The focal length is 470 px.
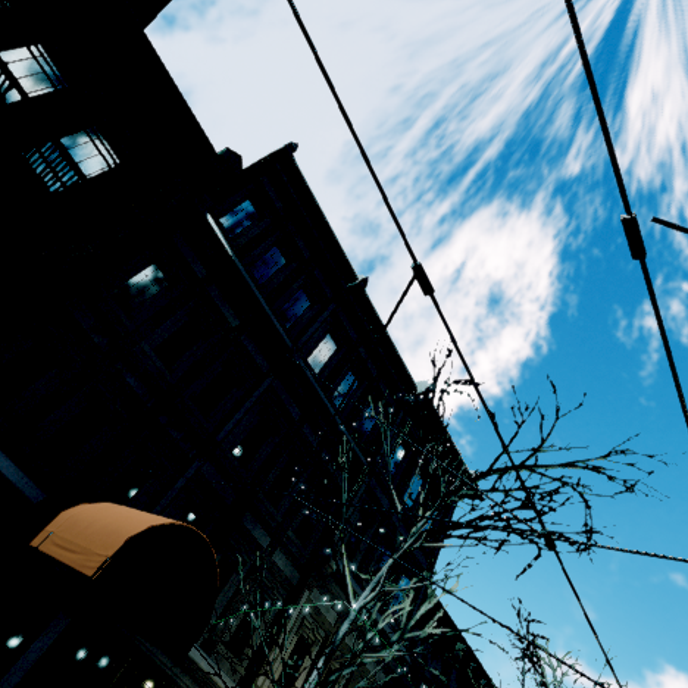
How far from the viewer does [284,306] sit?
1444cm

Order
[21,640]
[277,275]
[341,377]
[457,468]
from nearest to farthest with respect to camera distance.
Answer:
1. [21,640]
2. [277,275]
3. [341,377]
4. [457,468]

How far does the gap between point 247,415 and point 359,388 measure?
4.84m

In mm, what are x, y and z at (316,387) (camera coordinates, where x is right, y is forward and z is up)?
(-855, 14668, -1264)

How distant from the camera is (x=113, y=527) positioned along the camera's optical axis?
6.99 m

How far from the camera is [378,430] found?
17432 mm

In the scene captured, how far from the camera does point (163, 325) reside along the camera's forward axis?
11.4 metres

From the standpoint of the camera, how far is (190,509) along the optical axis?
1163cm

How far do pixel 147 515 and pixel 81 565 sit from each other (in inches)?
41.9

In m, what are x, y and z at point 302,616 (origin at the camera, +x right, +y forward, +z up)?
(-1.15, 13.65, -7.31)

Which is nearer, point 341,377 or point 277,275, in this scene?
point 277,275

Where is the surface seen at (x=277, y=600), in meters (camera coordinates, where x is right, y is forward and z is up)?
(-1.79, 13.29, -6.72)

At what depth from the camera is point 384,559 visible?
1656 cm

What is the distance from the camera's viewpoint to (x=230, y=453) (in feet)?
41.1

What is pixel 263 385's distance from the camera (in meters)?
13.4

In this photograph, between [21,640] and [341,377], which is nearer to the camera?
[21,640]

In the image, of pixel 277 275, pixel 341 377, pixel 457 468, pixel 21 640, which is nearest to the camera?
pixel 21 640

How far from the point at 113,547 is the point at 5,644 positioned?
4388mm

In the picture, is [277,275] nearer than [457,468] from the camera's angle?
Yes

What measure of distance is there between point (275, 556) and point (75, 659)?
4.91m

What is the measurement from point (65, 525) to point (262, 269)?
8229mm

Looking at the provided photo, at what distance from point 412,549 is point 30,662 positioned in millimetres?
7134

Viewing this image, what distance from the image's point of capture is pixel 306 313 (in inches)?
594
